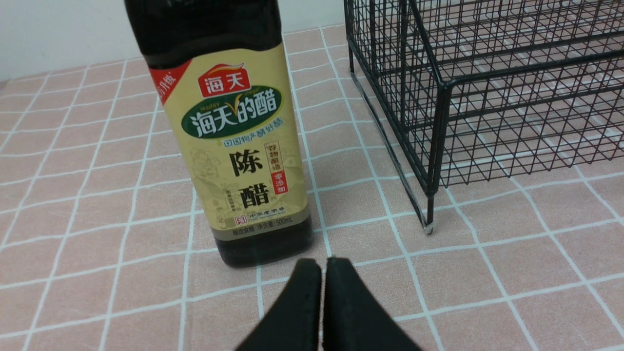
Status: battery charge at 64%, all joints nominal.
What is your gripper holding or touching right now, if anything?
My gripper doesn't appear to be holding or touching anything.
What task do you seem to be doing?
Possibly reaching for the vinegar bottle
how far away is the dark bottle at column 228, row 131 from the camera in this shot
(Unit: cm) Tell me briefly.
Close to 21.3 centimetres.
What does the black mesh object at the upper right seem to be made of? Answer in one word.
Metal
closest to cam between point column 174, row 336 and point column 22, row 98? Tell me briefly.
Point column 174, row 336 is nearer the lens.
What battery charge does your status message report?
The status message reports a battery charge of 64%.
